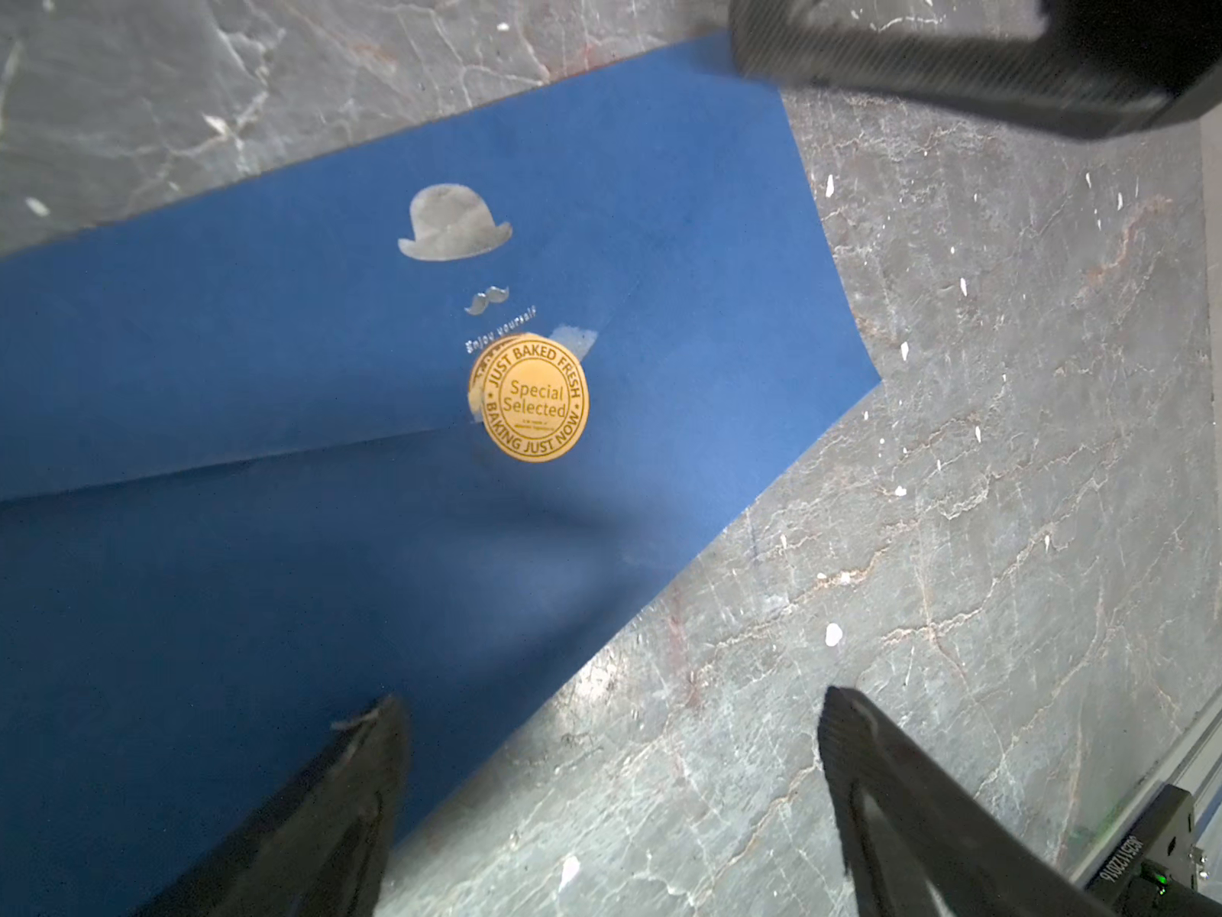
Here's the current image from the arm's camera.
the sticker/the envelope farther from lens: the sticker
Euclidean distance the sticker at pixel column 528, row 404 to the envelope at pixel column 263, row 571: 6 cm
